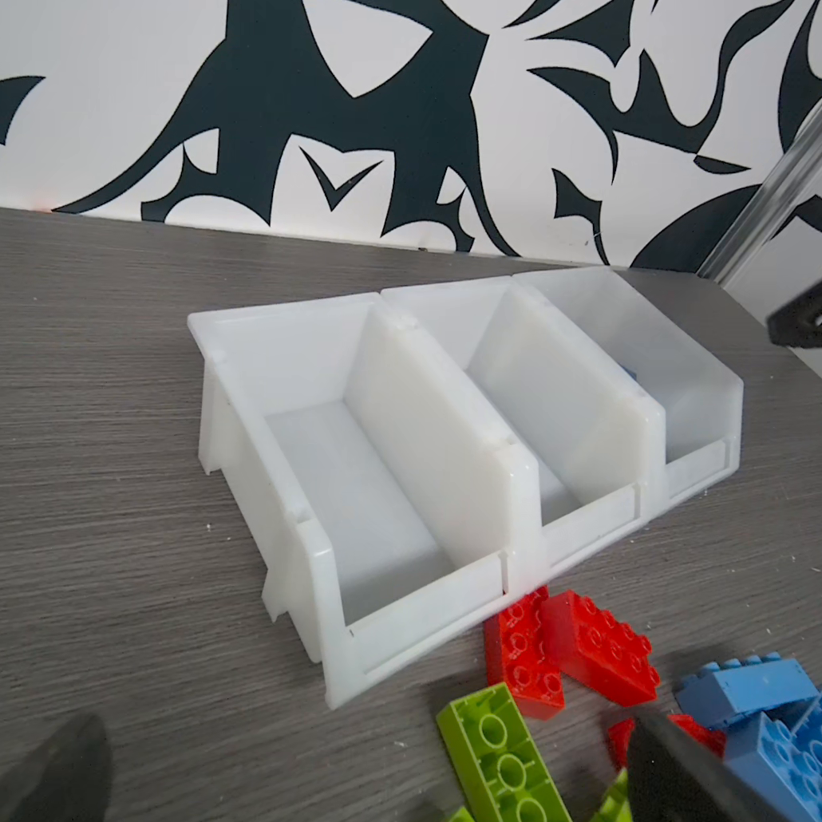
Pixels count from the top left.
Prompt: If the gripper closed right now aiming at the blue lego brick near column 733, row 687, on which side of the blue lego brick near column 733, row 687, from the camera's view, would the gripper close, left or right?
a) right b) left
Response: b

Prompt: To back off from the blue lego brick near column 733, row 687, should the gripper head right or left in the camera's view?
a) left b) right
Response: a

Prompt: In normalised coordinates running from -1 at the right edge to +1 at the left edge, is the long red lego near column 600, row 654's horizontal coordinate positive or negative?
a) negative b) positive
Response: a

